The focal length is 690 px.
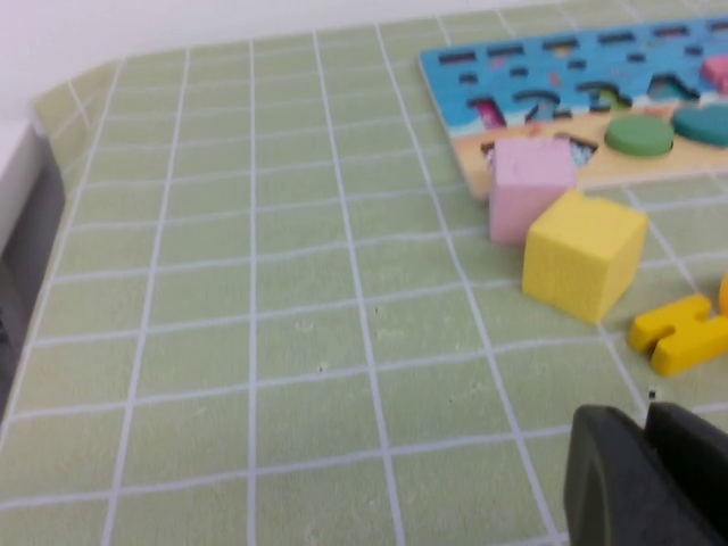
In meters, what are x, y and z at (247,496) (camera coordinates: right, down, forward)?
(-0.042, 0.076, 0.245)

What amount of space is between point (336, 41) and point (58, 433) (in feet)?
1.256

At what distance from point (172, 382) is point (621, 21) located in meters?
0.443

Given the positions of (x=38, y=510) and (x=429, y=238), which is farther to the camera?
(x=429, y=238)

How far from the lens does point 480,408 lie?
0.268m

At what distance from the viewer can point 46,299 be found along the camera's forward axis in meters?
0.333

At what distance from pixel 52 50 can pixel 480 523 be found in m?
0.507

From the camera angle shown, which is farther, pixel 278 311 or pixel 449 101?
pixel 449 101

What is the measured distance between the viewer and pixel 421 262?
337mm

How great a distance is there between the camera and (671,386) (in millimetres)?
272

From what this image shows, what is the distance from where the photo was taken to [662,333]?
0.919ft

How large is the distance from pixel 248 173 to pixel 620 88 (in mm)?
239

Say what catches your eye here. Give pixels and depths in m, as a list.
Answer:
- yellow cube [582, 254]: 0.279 m

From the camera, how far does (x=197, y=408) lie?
0.276 meters

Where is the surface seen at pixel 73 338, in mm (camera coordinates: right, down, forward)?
(-131, 26, 312)

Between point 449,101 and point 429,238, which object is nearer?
point 429,238

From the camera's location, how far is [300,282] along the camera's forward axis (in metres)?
0.331

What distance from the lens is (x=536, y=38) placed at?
51.2cm
